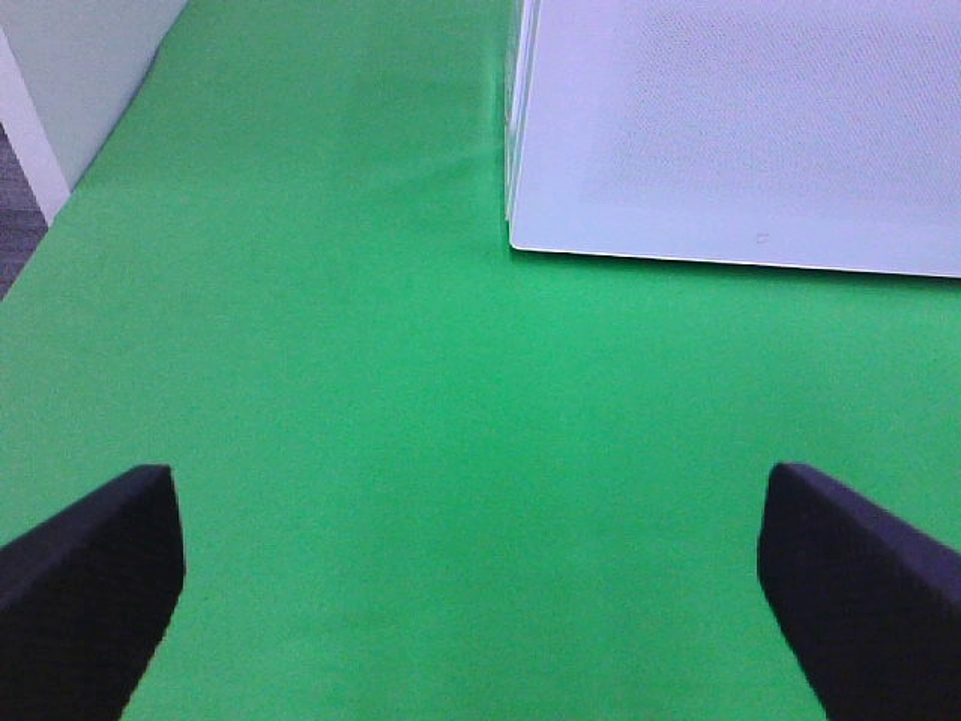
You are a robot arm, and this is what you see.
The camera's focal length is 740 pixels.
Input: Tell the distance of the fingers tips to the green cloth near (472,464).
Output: Looks like 279 mm.
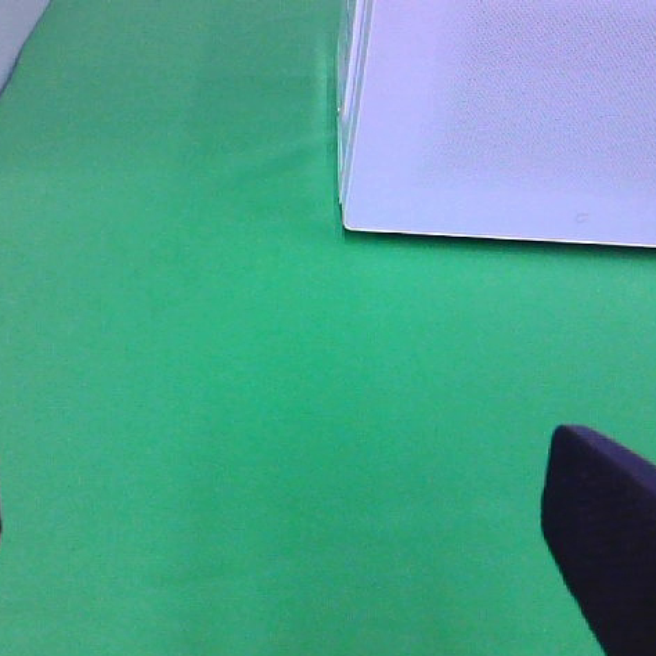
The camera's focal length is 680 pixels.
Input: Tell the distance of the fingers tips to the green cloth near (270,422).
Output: Looks like 303 mm.
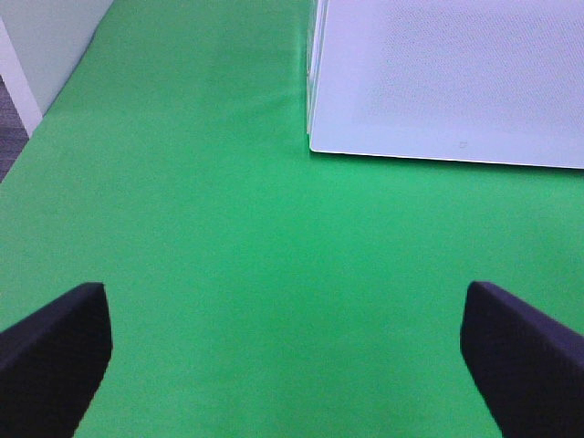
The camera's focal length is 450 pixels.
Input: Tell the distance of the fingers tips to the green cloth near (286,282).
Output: Looks like 279 mm.
